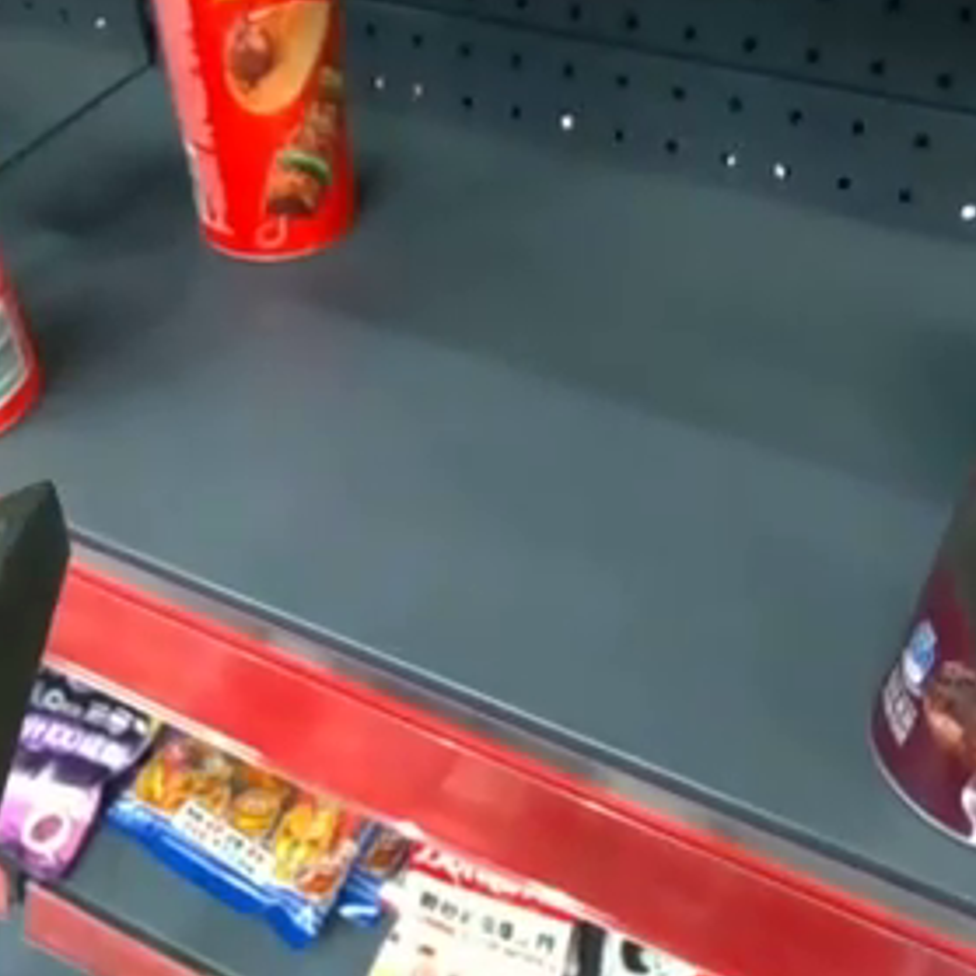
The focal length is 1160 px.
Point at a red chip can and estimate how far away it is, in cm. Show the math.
Position in the image: (281, 22)
Endpoints: (172, 100), (340, 85)
Apparent size = sqrt((340 - 172)^2 + (100 - 85)^2) = 169 px
True size: about 6.2 cm
Depth = focal length * true size / apparent size = 1160 * 6.2 / 169 = 42.6 cm
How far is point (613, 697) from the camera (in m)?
0.318
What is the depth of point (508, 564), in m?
0.353
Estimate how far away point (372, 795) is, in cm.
33.4
